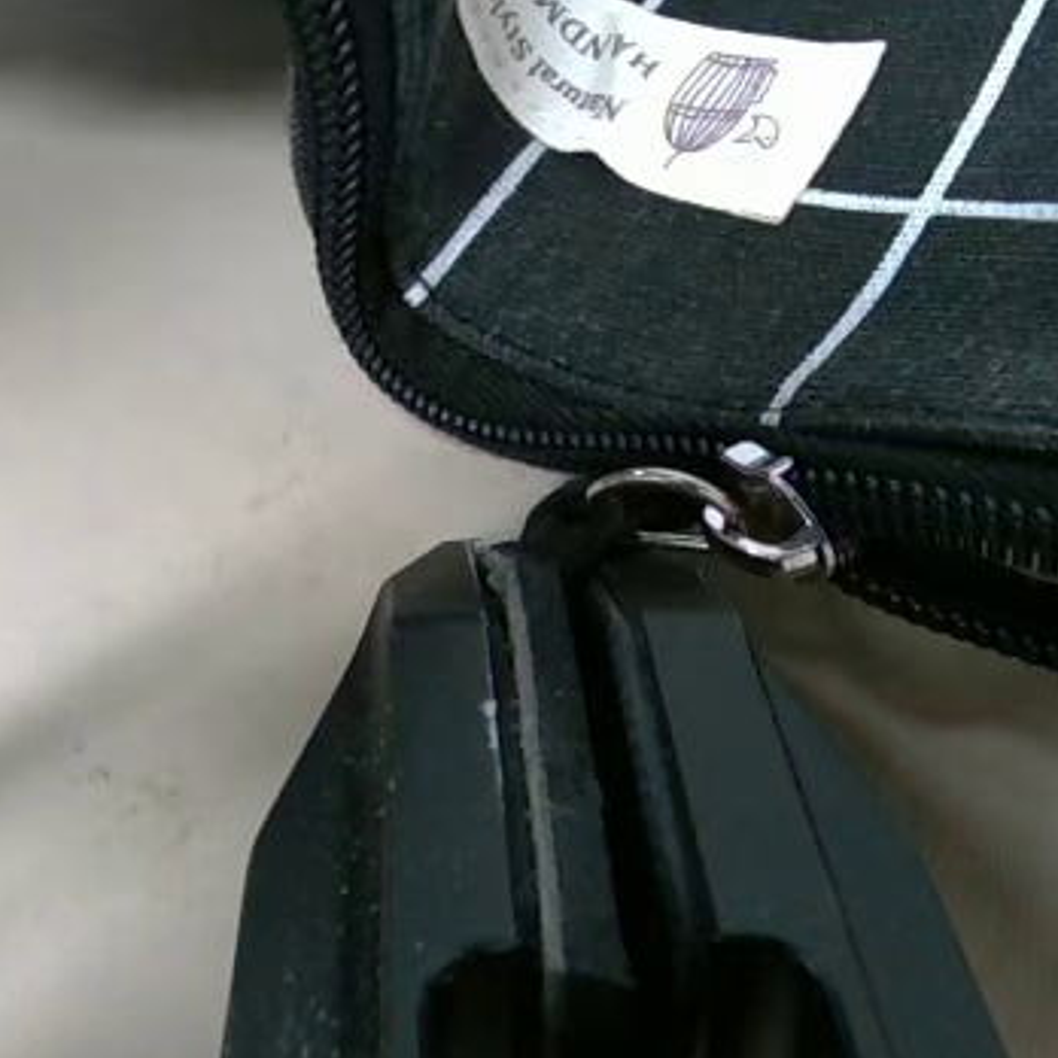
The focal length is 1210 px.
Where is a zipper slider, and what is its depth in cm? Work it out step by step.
Location: (764, 524)
Edges: (615, 471), (818, 522)
Size in the image = √((818 − 615)² + (522 − 471)²) = 209 px
Actual size ≈ 1.5 cm
Distance from the camera = focal length × actual size / size in the image = 1210 × 1.5 / 209 = 8.7 cm
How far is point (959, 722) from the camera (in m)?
0.10
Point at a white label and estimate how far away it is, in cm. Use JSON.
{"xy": [715, 120], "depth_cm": 10.6}
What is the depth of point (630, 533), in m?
0.08
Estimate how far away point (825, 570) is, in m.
0.09
